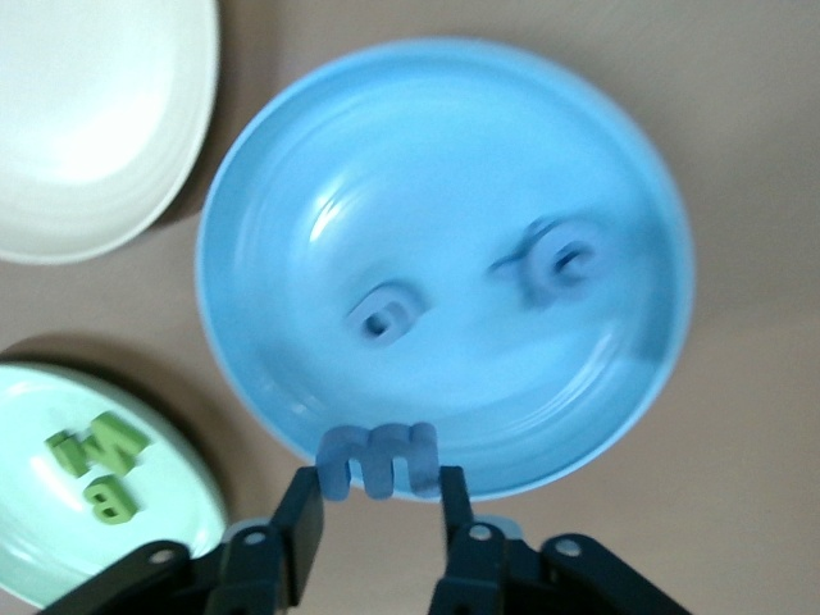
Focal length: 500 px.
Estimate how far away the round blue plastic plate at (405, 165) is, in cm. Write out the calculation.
True size ≈ 19.2 cm
Edge pixels: (205, 206), (688, 317)
Size in the image = √((688 − 205)² + (317 − 206)²) = 496 px
Depth = focal length × true size ÷ size in the image = 500 × 19.2 ÷ 496 = 19.4 cm
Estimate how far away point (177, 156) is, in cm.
19.7
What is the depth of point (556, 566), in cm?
10.2
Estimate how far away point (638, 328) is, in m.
0.200
